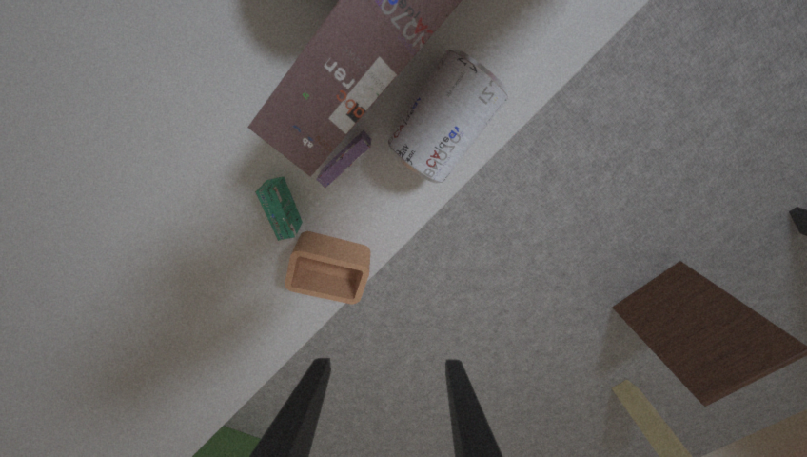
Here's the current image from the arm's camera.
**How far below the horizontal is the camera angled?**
61 deg

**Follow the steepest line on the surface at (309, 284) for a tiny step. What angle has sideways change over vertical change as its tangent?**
0 deg

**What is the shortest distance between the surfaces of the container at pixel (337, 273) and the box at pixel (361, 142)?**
8.3 centimetres

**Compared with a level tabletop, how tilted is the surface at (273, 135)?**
0 deg

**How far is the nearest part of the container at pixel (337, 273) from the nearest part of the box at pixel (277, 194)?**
1.4 centimetres

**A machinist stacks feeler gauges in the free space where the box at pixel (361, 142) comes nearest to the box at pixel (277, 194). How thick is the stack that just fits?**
4.7 centimetres

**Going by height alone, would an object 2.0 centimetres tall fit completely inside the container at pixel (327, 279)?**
yes

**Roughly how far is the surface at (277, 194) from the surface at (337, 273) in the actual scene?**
14.5 centimetres

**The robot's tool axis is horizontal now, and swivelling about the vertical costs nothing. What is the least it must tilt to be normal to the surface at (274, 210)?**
90 deg

